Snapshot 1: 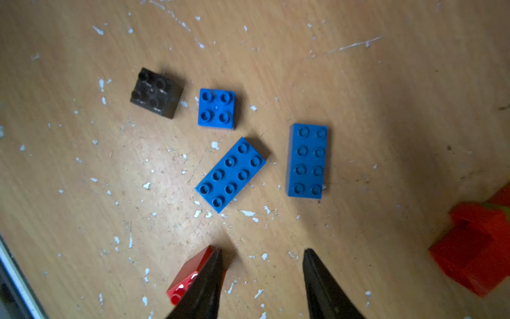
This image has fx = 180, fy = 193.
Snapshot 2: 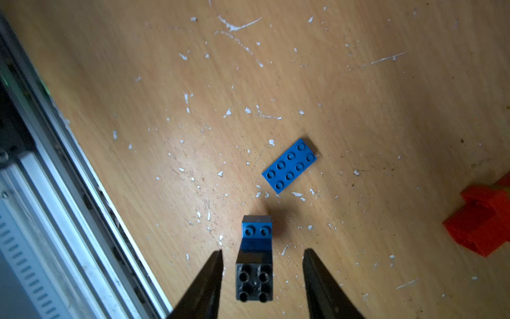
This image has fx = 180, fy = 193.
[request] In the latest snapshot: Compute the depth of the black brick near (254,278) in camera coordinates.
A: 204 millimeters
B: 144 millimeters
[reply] B
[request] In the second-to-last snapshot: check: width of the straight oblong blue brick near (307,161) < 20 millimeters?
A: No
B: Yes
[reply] A
